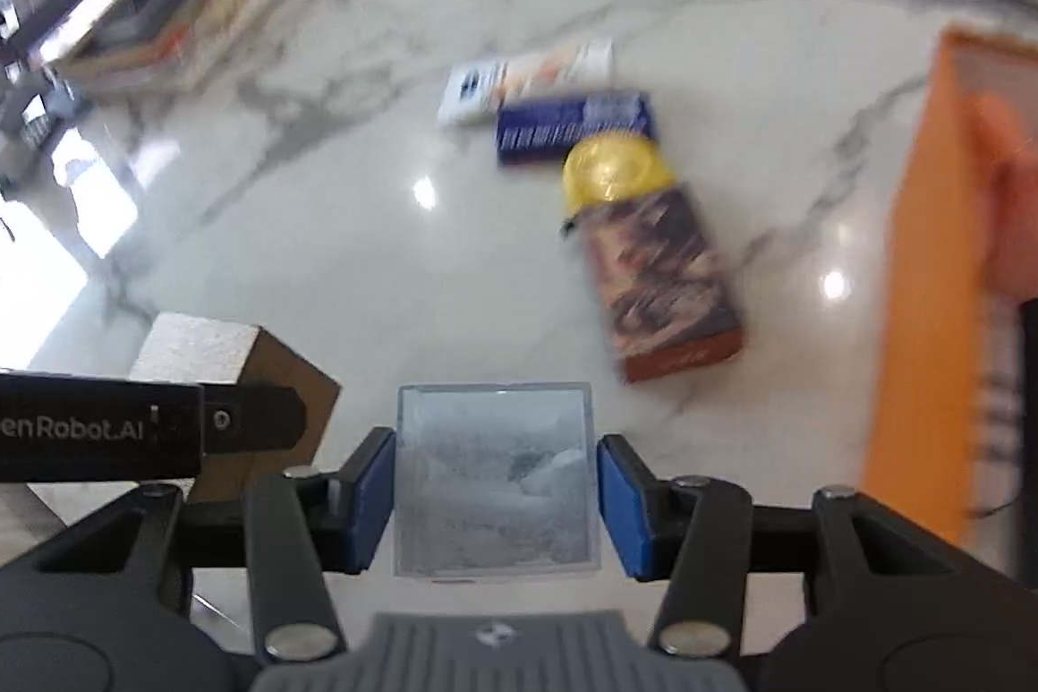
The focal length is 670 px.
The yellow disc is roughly 55 millimeters across.
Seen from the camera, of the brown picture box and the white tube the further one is the white tube.
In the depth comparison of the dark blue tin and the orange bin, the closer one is the orange bin.
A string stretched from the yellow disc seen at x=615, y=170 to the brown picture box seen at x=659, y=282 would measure 76 millimeters.
